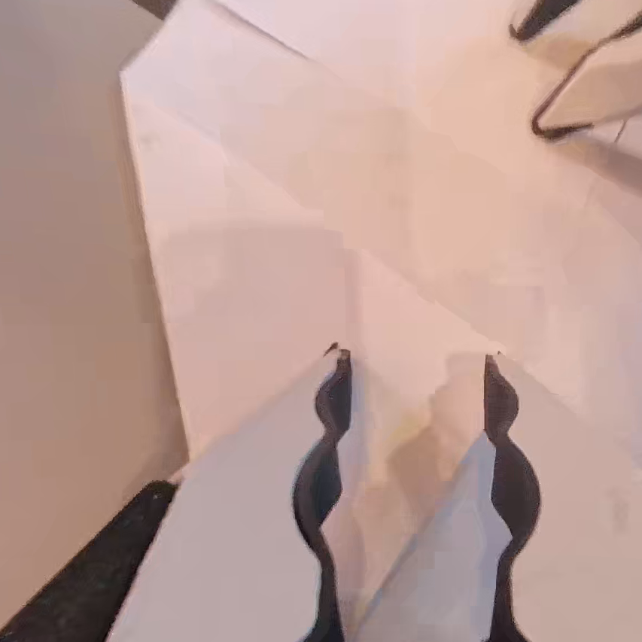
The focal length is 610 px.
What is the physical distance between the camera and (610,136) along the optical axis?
0.179 meters

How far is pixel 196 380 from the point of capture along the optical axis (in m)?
0.159

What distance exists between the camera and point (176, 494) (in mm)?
94

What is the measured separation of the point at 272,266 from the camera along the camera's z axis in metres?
0.168

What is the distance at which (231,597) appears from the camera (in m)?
0.074

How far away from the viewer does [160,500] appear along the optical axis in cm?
9.3

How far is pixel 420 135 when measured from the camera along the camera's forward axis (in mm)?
179

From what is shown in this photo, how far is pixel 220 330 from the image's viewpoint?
0.163 metres
